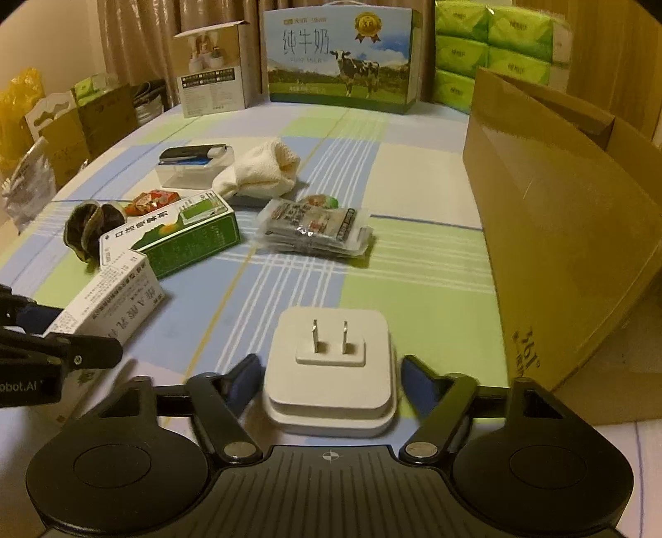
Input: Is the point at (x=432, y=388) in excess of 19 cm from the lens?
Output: No.
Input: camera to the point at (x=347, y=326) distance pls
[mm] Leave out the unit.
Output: 132
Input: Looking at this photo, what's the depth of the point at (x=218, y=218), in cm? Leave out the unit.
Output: 21.9
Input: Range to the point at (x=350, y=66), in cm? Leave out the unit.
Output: 43.2
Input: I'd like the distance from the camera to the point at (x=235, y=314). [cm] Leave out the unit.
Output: 19.2
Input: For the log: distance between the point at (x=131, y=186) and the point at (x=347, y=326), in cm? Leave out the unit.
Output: 35.7
